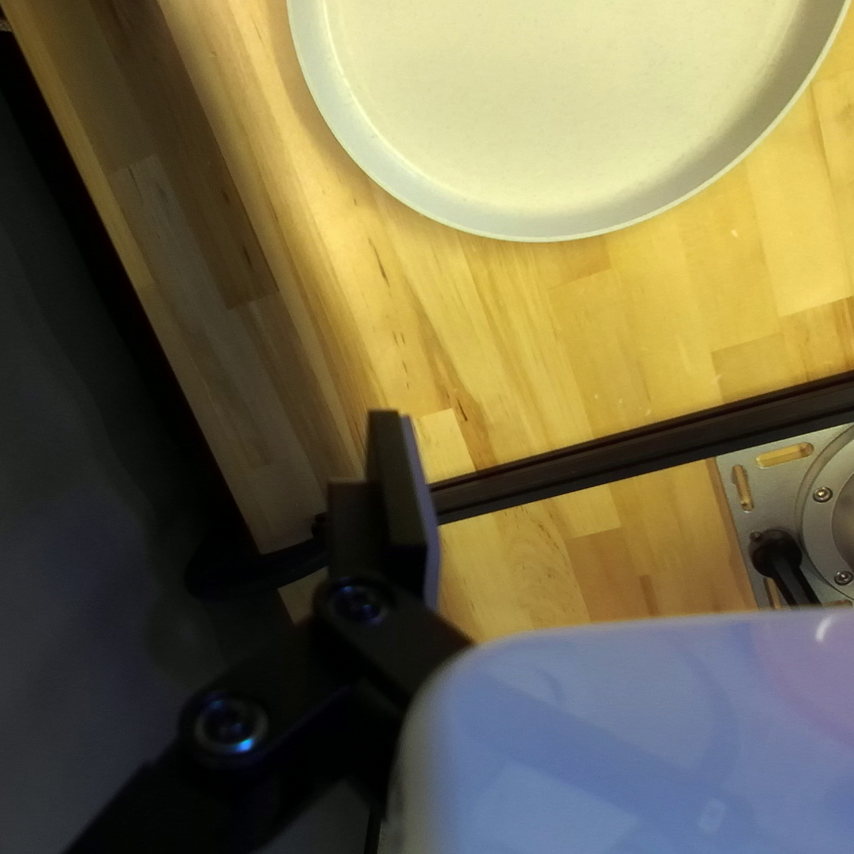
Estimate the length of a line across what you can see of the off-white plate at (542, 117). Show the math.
Real size ≈ 21.4 cm
Edge pixels: (326, 120), (777, 120)
Size in pixels = 777 − 326 = 451 px
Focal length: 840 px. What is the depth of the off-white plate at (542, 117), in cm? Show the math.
Depth = focal length × real size / size in pixels = 840 × 21.4 / 451 = 39.9 cm
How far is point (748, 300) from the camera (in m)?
0.434
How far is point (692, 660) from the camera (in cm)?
7.4
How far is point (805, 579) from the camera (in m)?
0.480
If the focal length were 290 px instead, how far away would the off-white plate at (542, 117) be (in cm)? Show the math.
Depth = focal length × real size / size in pixels = 290 × 21.4 / 451 = 13.8 cm
